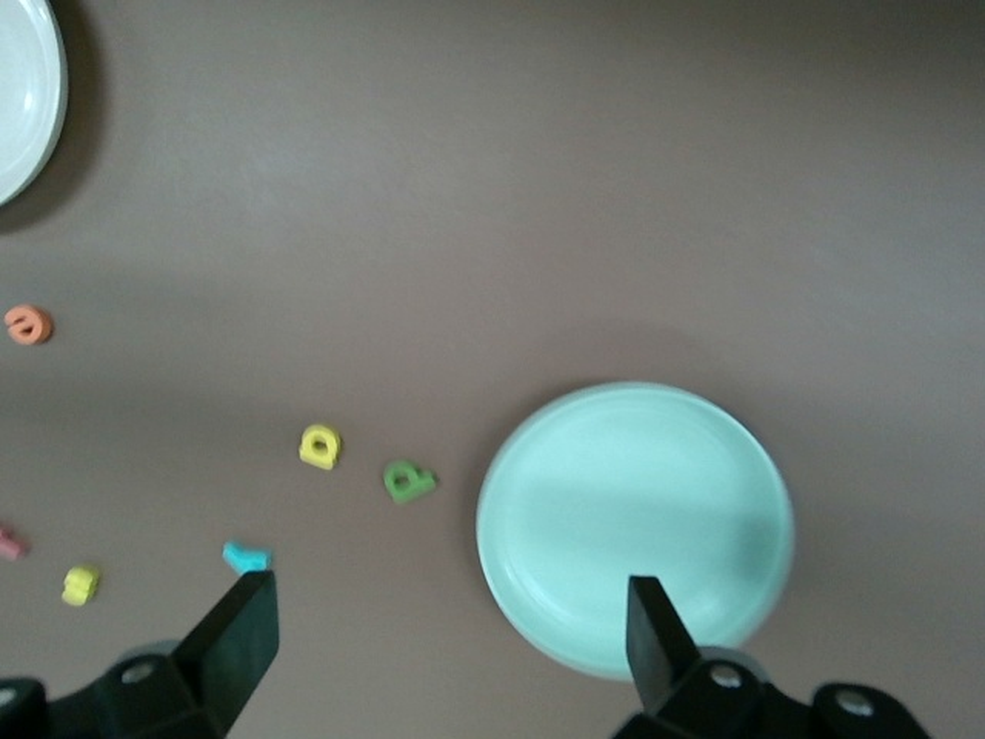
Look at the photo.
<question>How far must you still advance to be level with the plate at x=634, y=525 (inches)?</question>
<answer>9.2 inches.</answer>
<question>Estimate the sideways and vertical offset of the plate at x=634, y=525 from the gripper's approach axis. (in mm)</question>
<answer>107 millimeters right / 73 millimeters down.</answer>
